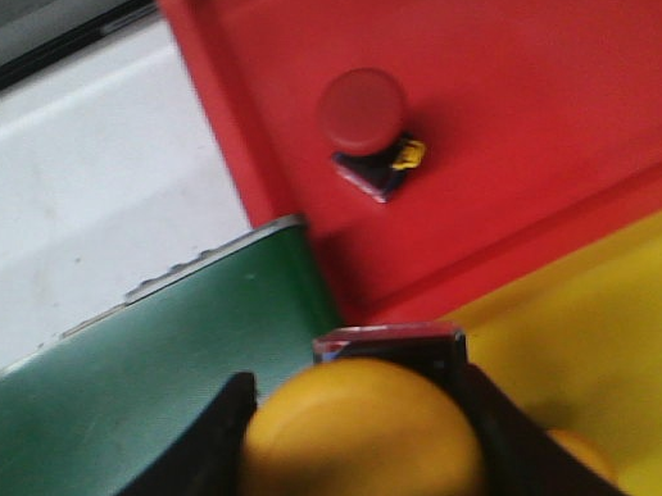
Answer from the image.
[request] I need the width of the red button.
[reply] around 1.4 inches
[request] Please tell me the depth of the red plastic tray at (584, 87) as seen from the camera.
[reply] around 13.0 inches
